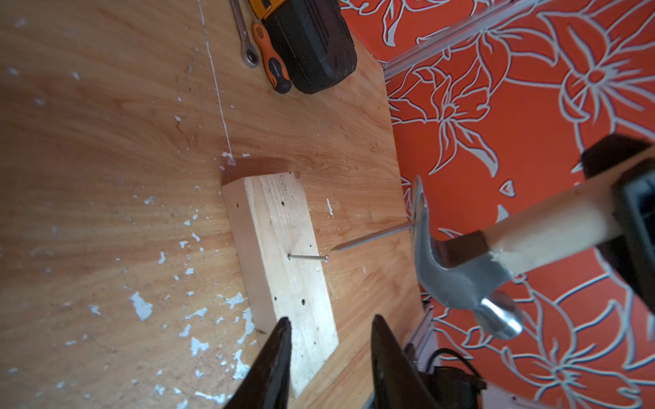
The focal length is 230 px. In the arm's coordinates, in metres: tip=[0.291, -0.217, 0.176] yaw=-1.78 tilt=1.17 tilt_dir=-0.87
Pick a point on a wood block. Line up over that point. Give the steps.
Wood block: pixel (267, 206)
Going straight down, the gripper lands at: (168, 308)
Error right in the image ≈ 0.053 m
Error up in the image ≈ 0.084 m
Image right, in the arm's axes = (cos(yaw), sin(yaw)) = (cos(-1.78), sin(-1.78)) = (-0.208, -0.978)
Image up, in the arm's axes = (-sin(yaw), cos(yaw)) = (0.978, -0.208)
Move = error right × image right + error up × image up = 0.053 × (-0.208, -0.978) + 0.084 × (0.978, -0.208) = (0.071, -0.069) m
Goal = tip + move = (0.291, -0.217) + (0.071, -0.069) = (0.362, -0.286) m
Length of the move = √(0.071² + (-0.069)²) = 0.099 m
Lined up to begin with (within 0.02 m)? 0.099 ≥ 0.02, so no
